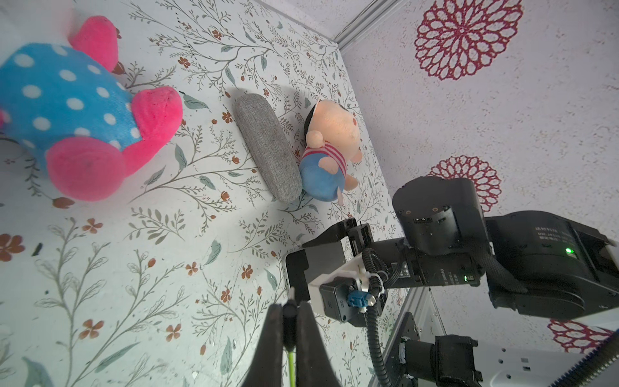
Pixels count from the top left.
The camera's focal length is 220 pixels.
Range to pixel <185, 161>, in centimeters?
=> 24.0 centimeters.
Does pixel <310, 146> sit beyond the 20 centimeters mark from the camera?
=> Yes.
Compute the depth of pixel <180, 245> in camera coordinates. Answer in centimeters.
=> 21.7 centimeters.
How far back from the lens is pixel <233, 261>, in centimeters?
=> 25.1 centimeters.
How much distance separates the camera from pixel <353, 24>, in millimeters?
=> 667 millimeters.
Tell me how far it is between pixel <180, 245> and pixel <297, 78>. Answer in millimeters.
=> 360 millimeters.
